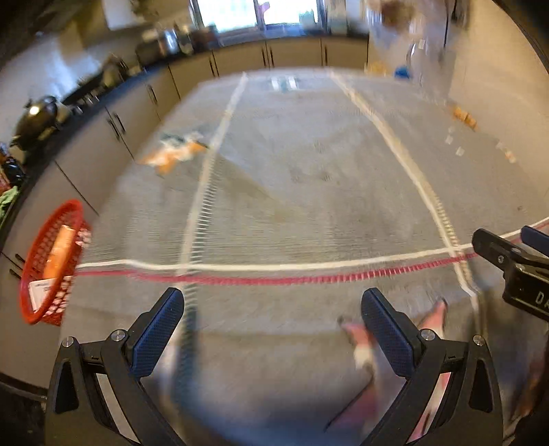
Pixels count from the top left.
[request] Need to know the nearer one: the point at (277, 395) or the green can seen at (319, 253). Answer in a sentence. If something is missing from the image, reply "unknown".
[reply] unknown
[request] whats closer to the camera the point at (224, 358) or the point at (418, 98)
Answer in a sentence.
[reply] The point at (224, 358) is the nearer one.
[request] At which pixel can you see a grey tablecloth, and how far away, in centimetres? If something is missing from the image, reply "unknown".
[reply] (308, 191), 16.8 centimetres
